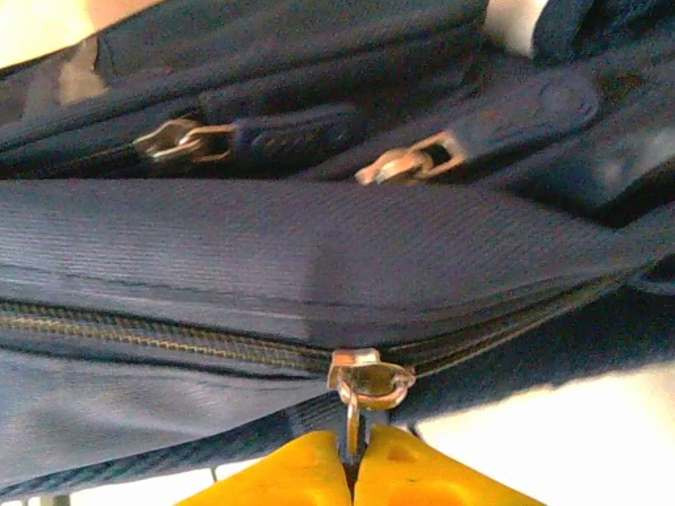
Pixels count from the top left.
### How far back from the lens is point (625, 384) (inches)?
7 in from the camera.

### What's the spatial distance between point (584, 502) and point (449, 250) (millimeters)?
That's roughly 139 mm.

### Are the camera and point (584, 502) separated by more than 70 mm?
Yes.

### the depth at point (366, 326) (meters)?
Around 0.08 m.

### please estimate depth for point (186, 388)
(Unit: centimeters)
About 9 cm from the camera.

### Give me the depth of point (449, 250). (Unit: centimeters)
That's 7 cm.

